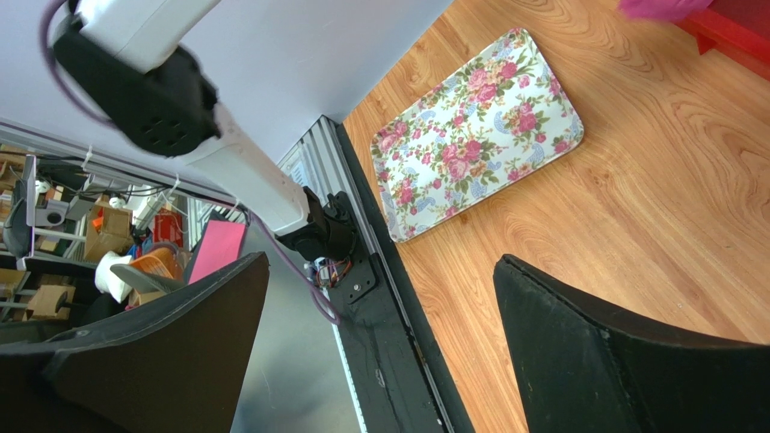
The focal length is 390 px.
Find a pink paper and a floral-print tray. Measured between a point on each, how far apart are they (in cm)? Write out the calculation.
Pink paper: at (218, 253), depth ≈ 95.8 cm
Floral-print tray: at (493, 124), depth ≈ 53.2 cm
Offset across the image ≈ 59.9 cm
Depth offset = 95.8 − 53.2 = 42.6 cm
Straight-line distance = √(offset across the image² + depth offset²) = √(59.9² + 42.6²) = 73.5 cm
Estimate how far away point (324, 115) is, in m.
0.826
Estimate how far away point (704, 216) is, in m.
0.355
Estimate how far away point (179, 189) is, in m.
0.830
